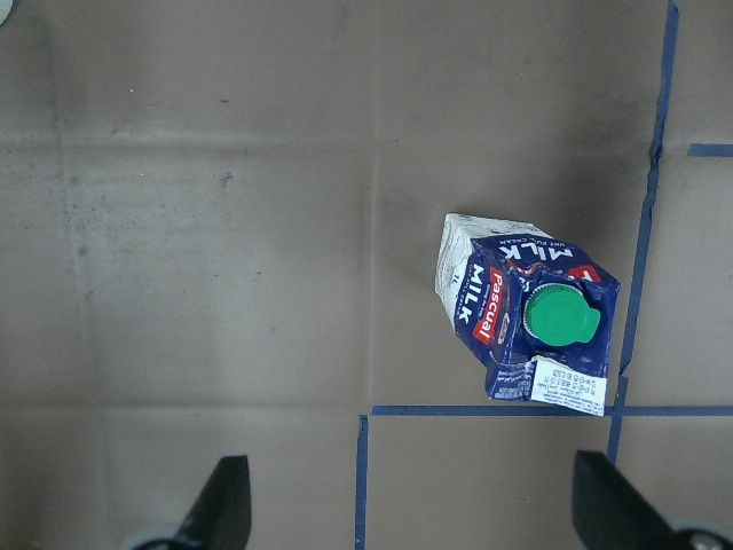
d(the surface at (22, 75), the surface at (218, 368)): 27.9 centimeters
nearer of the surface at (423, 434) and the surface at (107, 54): the surface at (107, 54)
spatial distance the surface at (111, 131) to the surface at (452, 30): 27.7 centimeters
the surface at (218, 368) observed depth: 47.0 centimeters
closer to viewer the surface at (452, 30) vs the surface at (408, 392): the surface at (452, 30)
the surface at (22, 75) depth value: 40.7 centimeters
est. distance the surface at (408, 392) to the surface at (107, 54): 36.9 centimeters
